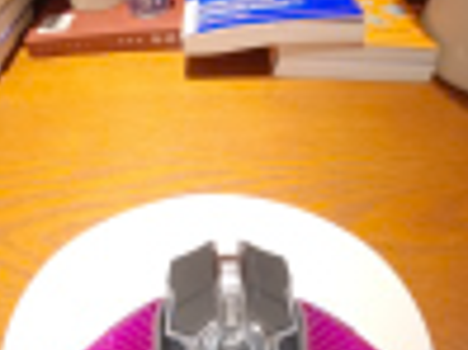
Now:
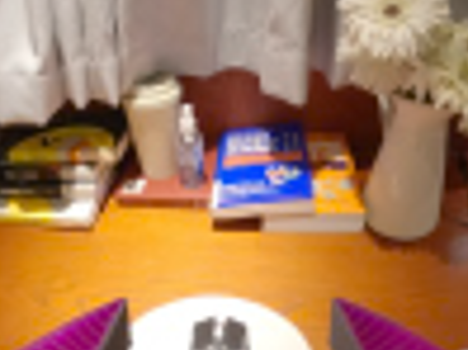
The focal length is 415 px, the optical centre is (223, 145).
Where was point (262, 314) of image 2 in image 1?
[303, 225]
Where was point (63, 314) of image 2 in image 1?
out of view
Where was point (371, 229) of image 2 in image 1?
[442, 79]
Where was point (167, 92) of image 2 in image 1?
out of view
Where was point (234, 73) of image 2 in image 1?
out of view
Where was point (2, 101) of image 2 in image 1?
out of view
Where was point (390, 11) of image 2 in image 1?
out of view
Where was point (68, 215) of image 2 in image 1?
out of view
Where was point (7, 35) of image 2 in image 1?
out of view
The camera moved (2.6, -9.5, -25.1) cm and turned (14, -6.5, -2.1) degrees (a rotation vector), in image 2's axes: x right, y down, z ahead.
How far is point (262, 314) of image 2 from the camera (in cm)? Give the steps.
Same point in image 1: (303, 225)
Lens distortion: too large to triangulate
Estimated depth ~ 46.7 cm
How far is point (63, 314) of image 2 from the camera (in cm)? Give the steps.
Same point in image 1: out of view, so can't triangulate
Estimated depth ~ 47.6 cm
